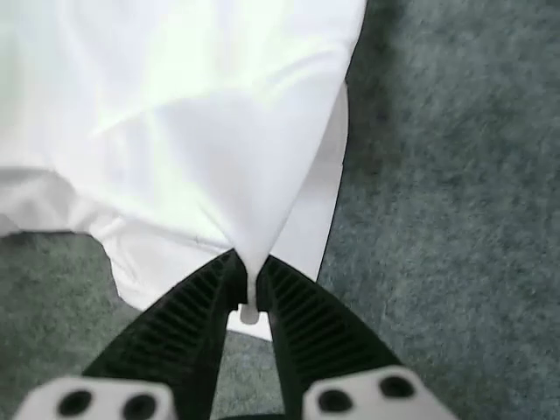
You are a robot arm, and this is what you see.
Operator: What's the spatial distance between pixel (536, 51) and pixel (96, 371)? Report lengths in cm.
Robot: 23.7 centimeters
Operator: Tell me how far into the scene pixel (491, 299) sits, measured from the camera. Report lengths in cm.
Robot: 21.8 centimeters
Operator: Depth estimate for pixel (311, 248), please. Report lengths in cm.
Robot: 21.7 centimeters
